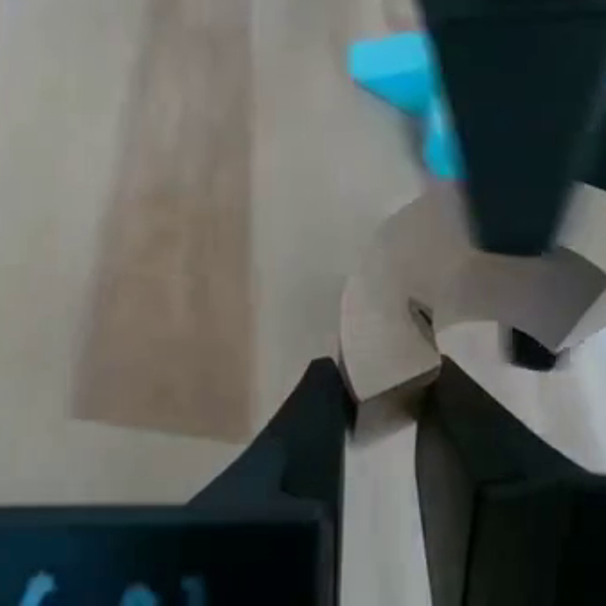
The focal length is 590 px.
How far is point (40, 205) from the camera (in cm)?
14.4
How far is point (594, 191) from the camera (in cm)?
9.3
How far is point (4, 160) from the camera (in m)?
0.144
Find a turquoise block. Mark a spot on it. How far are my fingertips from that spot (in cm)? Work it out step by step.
Where the fingertips would meet: at (362, 387), depth ~ 10.9 cm
Turquoise block: at (391, 60), depth ~ 27.6 cm
Ahead = object depth - fingertip depth = 27.6 - 10.9 = 16.7 cm
Right of the fingertips ~ 3.0 cm
Down from the fingertips ~ -12.6 cm
Total distance = sqrt(ahead**2 + right**2 + down**2) = sqrt(16.7**2 + 3.0**2 + (-12.6)**2) = 21.1 cm
